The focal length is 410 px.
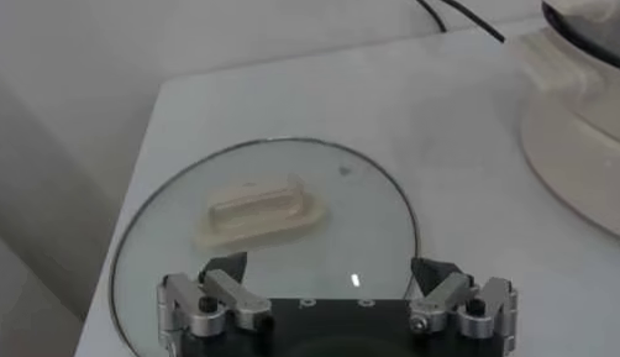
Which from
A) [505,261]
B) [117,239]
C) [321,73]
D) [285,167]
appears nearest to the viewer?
[505,261]

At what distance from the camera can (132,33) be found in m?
0.569

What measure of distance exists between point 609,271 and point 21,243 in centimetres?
93.1

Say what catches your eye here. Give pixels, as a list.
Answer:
- glass lid (262,214)

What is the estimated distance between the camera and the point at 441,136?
46.3 cm

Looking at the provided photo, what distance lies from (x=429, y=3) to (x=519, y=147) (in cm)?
29.6

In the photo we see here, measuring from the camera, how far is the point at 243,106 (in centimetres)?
54.5

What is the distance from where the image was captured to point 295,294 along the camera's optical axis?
332mm

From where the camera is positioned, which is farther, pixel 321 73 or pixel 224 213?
pixel 321 73

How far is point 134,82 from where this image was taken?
61.6 centimetres

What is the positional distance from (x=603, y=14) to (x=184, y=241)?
0.369m

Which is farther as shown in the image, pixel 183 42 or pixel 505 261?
pixel 183 42

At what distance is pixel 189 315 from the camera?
0.511 feet

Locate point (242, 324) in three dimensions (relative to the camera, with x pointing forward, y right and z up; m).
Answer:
(0.155, -0.025, -0.055)

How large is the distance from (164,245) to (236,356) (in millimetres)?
262

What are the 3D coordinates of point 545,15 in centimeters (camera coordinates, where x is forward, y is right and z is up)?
(34.0, 20.1, 13.9)

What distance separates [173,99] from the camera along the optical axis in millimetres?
578

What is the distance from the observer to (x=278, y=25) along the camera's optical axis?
0.596 m
